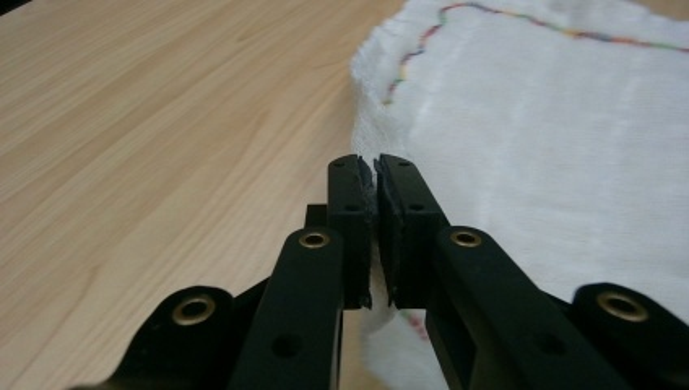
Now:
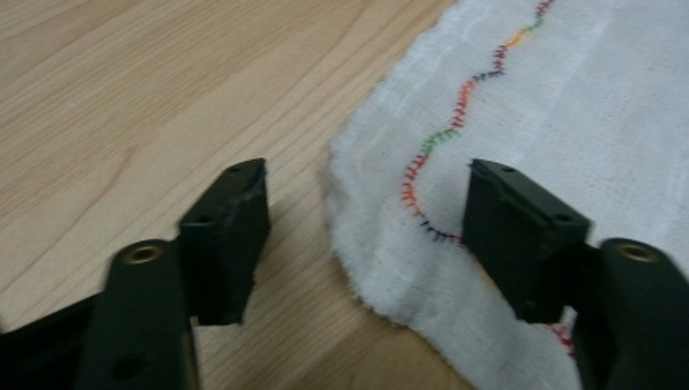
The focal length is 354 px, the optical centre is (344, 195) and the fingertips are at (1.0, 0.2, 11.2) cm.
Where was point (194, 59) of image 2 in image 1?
[137, 191]
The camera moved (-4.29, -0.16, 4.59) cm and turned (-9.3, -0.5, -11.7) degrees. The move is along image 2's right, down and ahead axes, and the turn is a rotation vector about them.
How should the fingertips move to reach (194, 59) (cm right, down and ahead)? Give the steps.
Match in image 1: (137, 191)
Lens distortion: small
Corrected for the turn = (137, 191) rotated by (9.3, 0.5, 11.7) degrees = (147, 91)
Shift in x = 147 − 194 = -47 px
Pixels from centre = 147 − 344 = -197 px
Depth = (focal length × move right − pixels from centre × move ahead) ÷ shift = (354 × (-4.29) − (-197) × 4.59) ÷ (-47) = (-1518.66 − (-904.23)) ÷ (-47) = -614.43 ÷ (-47) = 13.1 cm
Right of the camera = (x − centre x) × depth ÷ focal length = (194 − 344) × 13.1 ÷ 354 = -5.6 cm
Down from the camera = (y − centre y) × depth ÷ focal length = (59 − 195) × 13.1 ÷ 354 = -5.0 cm
From the fingertips = (right, down, depth) − fingertips = (-5.6, -5.0, 13.1) − (1.0, 0.2, 11.2) = (-6.6, -5.2, 1.9) cm
Between the fingers? no
